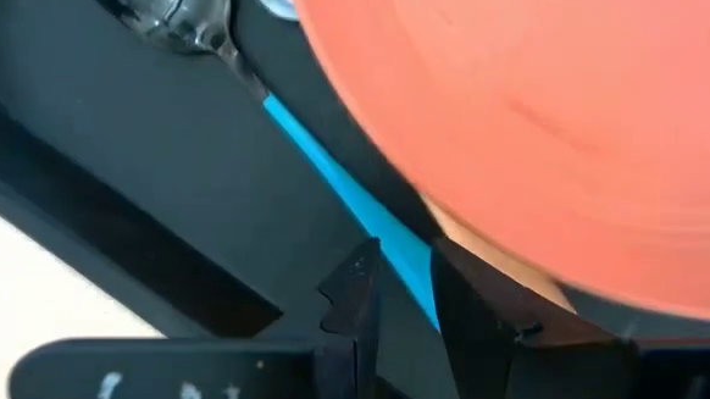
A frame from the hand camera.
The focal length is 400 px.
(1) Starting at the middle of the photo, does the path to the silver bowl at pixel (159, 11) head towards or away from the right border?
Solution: away from
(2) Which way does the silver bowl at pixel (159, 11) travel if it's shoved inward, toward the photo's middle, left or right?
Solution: right
